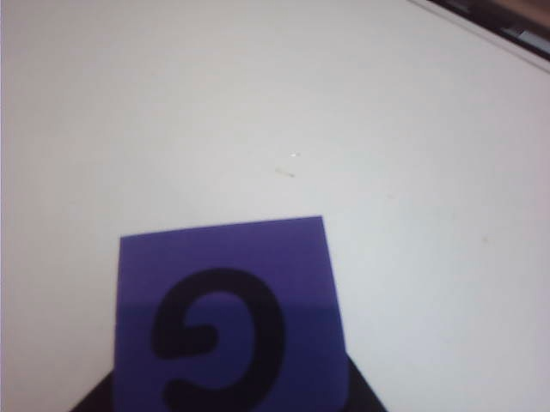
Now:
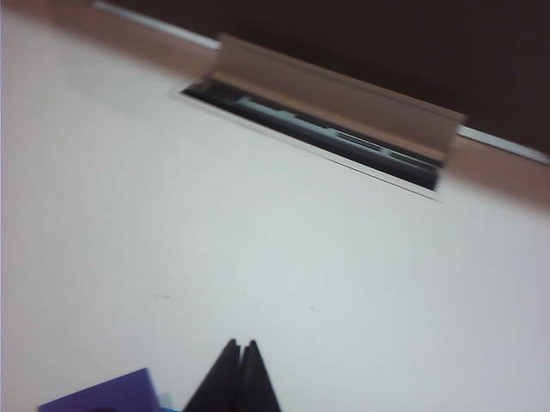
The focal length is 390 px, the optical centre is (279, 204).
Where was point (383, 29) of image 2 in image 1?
out of view
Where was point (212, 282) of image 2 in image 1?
[350, 174]
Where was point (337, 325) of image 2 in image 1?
[518, 271]
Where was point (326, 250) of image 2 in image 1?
[512, 171]
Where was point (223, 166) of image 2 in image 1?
[381, 41]
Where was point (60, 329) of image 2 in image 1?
[163, 181]
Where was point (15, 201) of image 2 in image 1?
[134, 32]
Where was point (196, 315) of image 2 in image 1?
[325, 207]
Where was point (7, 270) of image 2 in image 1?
[114, 103]
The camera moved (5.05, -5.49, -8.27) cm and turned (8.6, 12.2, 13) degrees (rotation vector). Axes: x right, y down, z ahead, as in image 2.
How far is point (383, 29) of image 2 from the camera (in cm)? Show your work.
Same point in image 1: out of view, so can't triangulate
Depth by eye ≈ 49.7 cm
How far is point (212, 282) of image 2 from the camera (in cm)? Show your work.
Same point in image 1: (350, 174)
Lens distortion: small
Corrected for the turn = (350, 174) rotated by (-8.6, -12.2, -13) degrees = (265, 227)
Parallax in y = 227 − 282 = -55 px
Pixels from centre = 227 − 204 = 23 px
Depth = (focal length × move down − pixels from centre × move ahead) ÷ parallax = (390 × (-5.49) − 23 × (-8.27)) ÷ (-55) = (-2141.1 − (-190.21)) ÷ (-55) = -1950.89 ÷ (-55) = 35.5 cm
